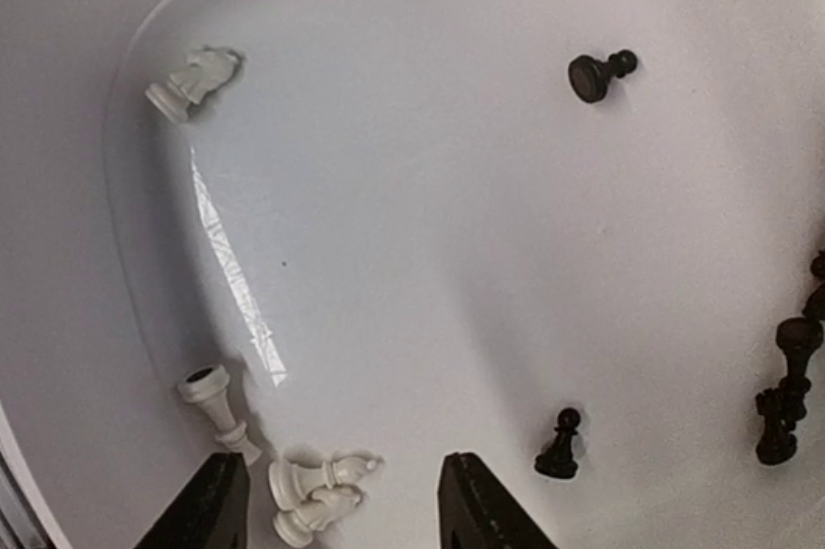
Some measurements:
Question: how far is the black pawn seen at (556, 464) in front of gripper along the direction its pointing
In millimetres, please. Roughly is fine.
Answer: ~43 mm

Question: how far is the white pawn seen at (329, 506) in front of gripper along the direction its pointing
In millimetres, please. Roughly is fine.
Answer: ~51 mm

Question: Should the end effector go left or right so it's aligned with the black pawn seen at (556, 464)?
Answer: Right

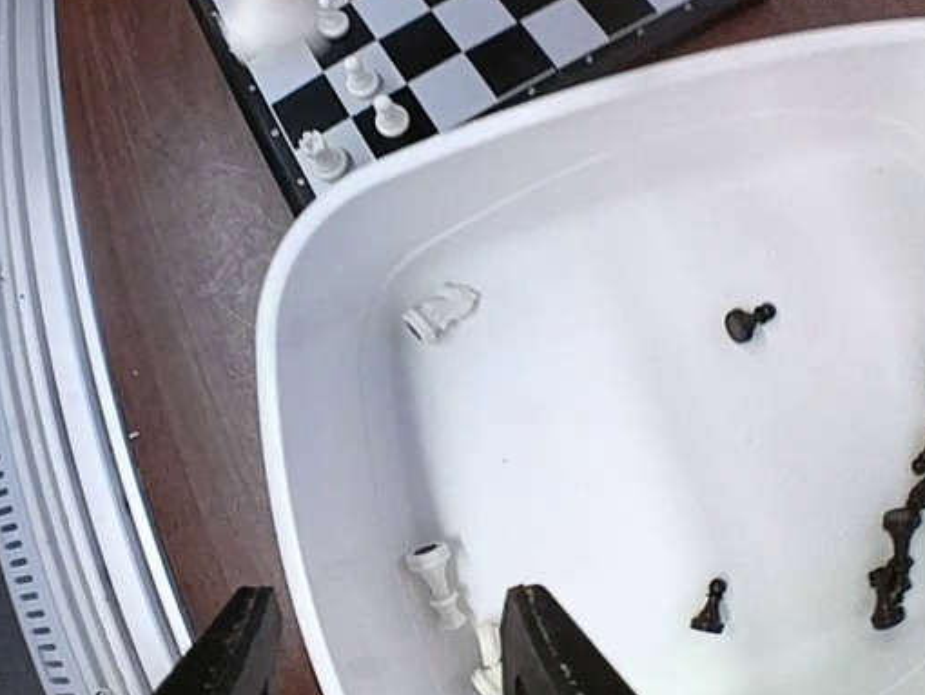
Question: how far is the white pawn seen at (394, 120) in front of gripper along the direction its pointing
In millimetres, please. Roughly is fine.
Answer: ~221 mm

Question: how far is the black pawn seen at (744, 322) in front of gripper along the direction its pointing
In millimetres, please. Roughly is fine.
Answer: ~144 mm

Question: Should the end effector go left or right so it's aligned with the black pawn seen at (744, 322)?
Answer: Right

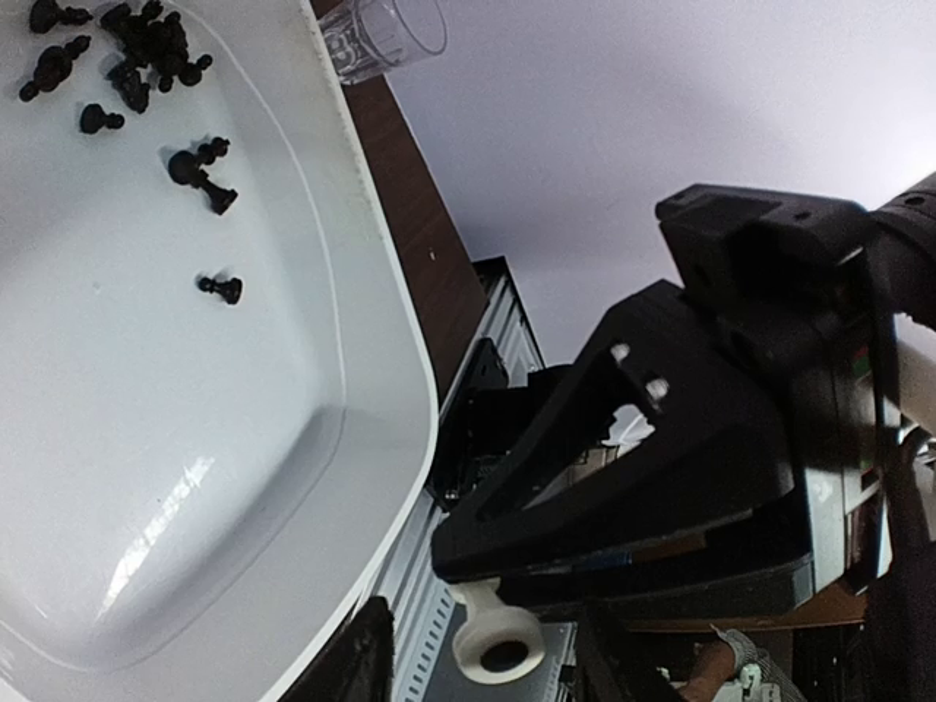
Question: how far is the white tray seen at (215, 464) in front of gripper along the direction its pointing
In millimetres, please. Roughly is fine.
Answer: ~130 mm

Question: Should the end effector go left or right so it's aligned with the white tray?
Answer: Left

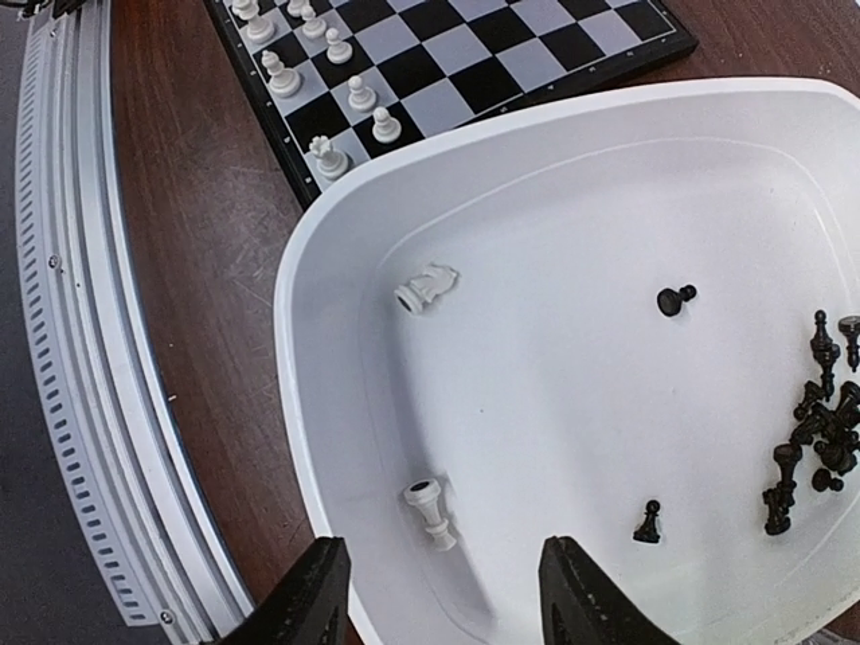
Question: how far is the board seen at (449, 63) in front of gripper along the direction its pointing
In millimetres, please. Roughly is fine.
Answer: ~218 mm

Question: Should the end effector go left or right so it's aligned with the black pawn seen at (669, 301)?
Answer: Right

